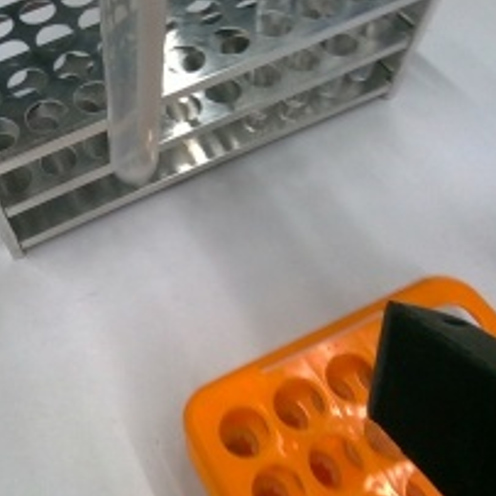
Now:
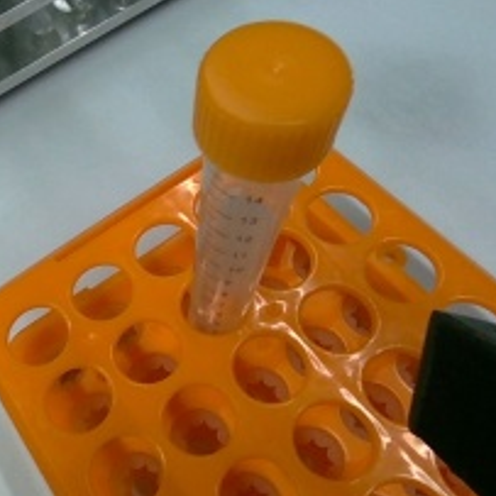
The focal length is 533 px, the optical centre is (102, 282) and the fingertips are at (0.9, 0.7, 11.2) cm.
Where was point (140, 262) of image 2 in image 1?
[331, 385]
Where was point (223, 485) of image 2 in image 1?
out of view
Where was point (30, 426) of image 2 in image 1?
out of view
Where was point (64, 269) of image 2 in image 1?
[267, 377]
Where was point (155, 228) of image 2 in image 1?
[345, 357]
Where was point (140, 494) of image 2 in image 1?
out of view
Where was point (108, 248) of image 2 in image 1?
[305, 365]
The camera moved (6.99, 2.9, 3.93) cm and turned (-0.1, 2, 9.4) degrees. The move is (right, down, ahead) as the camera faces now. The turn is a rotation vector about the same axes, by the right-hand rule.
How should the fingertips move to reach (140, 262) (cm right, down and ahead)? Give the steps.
Match in image 1: (331, 385)
Lens distortion: small
Without the rotation = (331, 385) rotated by (0.1, -2, -9.4) degrees = (323, 346)
Disparity in x = 323 − 140 = 183 px
Pixels from centre = 323 − 102 = 221 px
Depth = (focal length × move right − pixels from centre × move ahead) / disparity = (533 × 6.99 − 221 × 3.93) / 183 = (3725.67 − 868.53) / 183 = 2857.14 / 183 = 15.6 cm
Right of the camera = (x − centre x) × depth / focal length = (140 − 102) × 15.6 / 533 = 1.1 cm
Down from the camera = (y − centre y) × depth / focal length = (262 − 282) × 15.6 / 533 = -0.6 cm
Offset = (right, down, depth) − fingertips = (1.1, -0.6, 15.6) − (0.9, 0.7, 11.2) = (0.2, -1.3, 4.4) cm
Between the fingers? no
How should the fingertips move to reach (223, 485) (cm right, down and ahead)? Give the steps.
Match in image 1: out of view, so can't triangulate
Depth by eye ≈ 12.6 cm
Right of the camera = (x − centre x) × depth / focal length = (223 − 102) × 12.6 / 533 = 2.9 cm
Down from the camera = (y − centre y) × depth / focal length = (485 − 282) × 12.6 / 533 = 4.8 cm
Offset = (right, down, depth) − fingertips = (2.9, 4.8, 12.6) − (0.9, 0.7, 11.2) = (2.0, 4.1, 1.4) cm
Between the fingers? no
